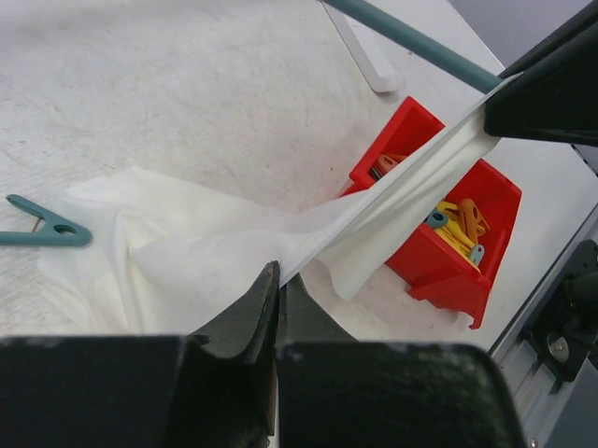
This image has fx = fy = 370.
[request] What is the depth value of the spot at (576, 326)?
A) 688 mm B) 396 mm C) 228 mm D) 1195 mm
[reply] B
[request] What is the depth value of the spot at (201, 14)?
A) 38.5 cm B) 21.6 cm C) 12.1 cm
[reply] A
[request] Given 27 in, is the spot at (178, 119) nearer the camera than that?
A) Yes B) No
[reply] A
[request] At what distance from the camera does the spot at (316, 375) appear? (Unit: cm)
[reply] 3.1 cm
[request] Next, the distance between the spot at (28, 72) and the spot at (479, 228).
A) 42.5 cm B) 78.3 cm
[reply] A
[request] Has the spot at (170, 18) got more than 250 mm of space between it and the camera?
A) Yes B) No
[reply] A
